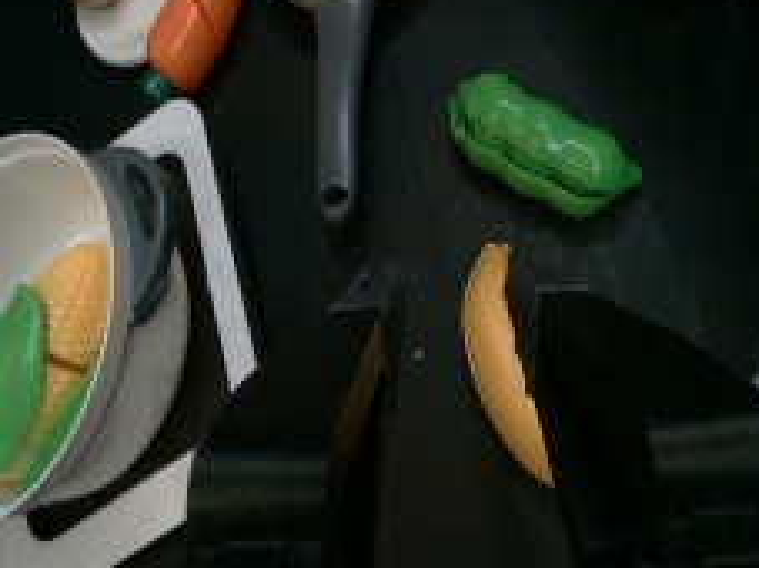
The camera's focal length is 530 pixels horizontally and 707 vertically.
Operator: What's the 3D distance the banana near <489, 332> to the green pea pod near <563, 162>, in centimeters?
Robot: 6.4 centimeters.
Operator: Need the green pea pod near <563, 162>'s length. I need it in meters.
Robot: 0.086 meters.
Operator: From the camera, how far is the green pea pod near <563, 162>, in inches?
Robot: 9.0 inches.
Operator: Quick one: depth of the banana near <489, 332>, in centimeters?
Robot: 22.1 centimeters.
